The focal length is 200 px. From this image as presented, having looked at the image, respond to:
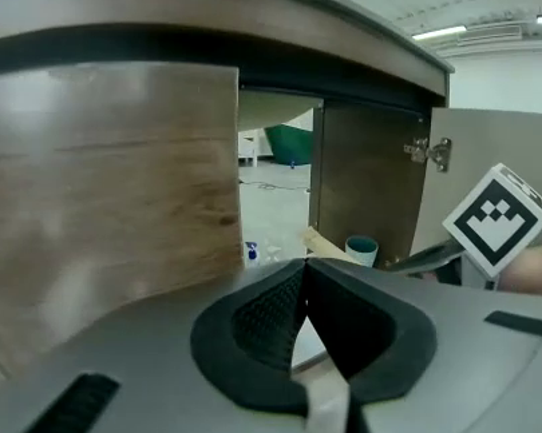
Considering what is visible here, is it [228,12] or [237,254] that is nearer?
[228,12]

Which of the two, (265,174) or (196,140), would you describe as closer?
(196,140)

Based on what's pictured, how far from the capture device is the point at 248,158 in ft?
9.875

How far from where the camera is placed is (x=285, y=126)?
2.649 m

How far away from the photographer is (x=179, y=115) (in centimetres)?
13.2

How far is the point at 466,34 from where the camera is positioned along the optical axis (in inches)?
68.47

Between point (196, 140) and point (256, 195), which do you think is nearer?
point (196, 140)

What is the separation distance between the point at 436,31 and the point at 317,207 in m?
4.204

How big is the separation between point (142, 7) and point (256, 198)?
1675 mm

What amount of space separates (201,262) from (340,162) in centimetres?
52.0

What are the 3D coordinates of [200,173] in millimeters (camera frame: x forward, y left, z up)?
(157, 57, 33)

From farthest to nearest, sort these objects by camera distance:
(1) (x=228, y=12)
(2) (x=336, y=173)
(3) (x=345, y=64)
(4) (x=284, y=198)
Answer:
(4) (x=284, y=198) → (2) (x=336, y=173) → (3) (x=345, y=64) → (1) (x=228, y=12)

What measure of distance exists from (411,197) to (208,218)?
40.5 centimetres

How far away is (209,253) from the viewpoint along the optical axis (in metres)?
0.190

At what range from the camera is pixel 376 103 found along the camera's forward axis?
0.210 m

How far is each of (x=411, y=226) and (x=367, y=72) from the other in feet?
1.145

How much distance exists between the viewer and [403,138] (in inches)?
13.91

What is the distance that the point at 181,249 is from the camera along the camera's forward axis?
0.585ft

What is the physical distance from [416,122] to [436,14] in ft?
13.309

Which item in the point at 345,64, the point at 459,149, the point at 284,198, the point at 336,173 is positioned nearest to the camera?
the point at 345,64

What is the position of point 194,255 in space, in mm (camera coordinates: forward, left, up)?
(186, 69, -37)

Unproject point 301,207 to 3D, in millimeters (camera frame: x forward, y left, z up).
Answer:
(1566, -237, 63)

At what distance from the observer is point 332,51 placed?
14.4cm
